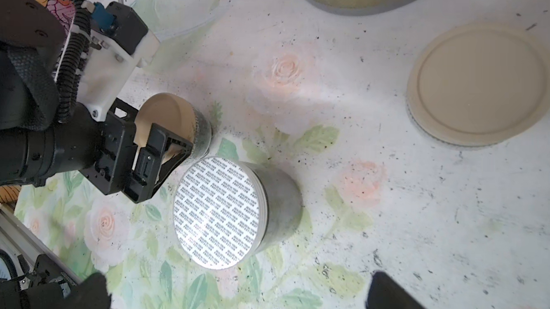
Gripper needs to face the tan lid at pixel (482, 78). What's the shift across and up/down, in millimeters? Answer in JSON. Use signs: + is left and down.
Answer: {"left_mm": -171, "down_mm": -29}
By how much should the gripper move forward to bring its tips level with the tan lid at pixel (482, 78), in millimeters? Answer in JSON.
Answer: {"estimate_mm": 128}
